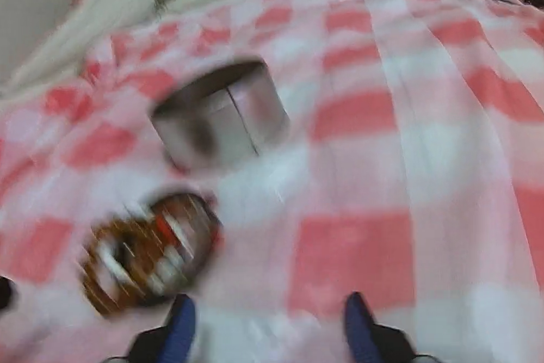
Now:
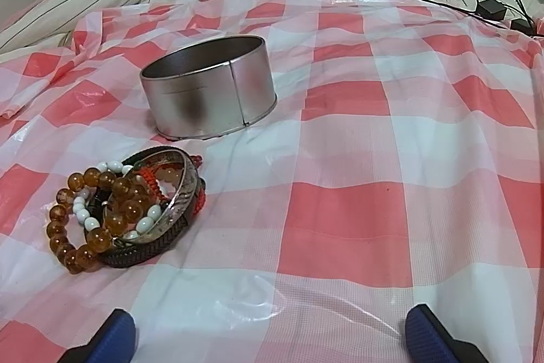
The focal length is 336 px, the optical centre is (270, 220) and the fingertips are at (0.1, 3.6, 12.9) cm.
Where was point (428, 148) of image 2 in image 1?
[437, 161]
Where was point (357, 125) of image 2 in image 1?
[365, 142]
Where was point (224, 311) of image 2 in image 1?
[240, 347]
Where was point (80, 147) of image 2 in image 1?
[102, 191]
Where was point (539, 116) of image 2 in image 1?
out of view
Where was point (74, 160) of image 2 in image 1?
[97, 206]
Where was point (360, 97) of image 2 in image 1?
[368, 110]
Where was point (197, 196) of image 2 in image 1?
[211, 238]
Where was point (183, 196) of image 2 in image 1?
[197, 241]
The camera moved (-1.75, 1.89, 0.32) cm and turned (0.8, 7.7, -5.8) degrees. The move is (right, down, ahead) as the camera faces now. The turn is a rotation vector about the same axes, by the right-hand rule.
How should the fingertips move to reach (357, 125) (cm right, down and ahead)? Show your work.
In image 1: (365, 142)
Lens distortion: small
Without the rotation = (365, 142) rotated by (-0.8, -7.7, 5.8) degrees = (324, 157)
Disparity in x = 324 - 357 = -33 px
Pixels from centre = 324 - 270 = 54 px
Depth = (focal length · move right - pixels from centre · move ahead) / disparity = (336 · (-1.75) - 54 · 0.32) / (-33) = (-588 - 17.28) / (-33) = -605.28 / (-33) = 18.3 cm
Right of the camera ≈ 5.0 cm
Down from the camera ≈ -5.4 cm
Offset = (right, down, depth) - fingertips = (5.0, -5.4, 18.3) - (0.1, 3.6, 12.9) = (4.9, -9.0, 5.4) cm
Is that point where the fingertips would close? no
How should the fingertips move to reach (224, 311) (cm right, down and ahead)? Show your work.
In image 1: (240, 347)
Lens distortion: small
Without the rotation = (240, 347) rotated by (-0.8, -7.7, 5.8) degrees = (180, 349)
Disparity in x = 180 - 224 = -44 px
Pixels from centre = 180 - 270 = -90 px
Depth = (focal length · move right - pixels from centre · move ahead) / disparity = (336 · (-1.75) - (-90) · 0.32) / (-44) = (-588 - (-28.8)) / (-44) = -559.2 / (-44) = 12.7 cm
Right of the camera = (x - centre x) · depth / focal length = (224 - 270) · 12.7 / 336 = -1.7 cm
Down from the camera = (y - centre y) · depth / focal length = (311 - 220) · 12.7 / 336 = 3.4 cm
Offset = (right, down, depth) - fingertips = (-1.7, 3.4, 12.7) - (0.1, 3.6, 12.9) = (-1.8, -0.2, -0.2) cm
Is that point where the fingertips would close? yes
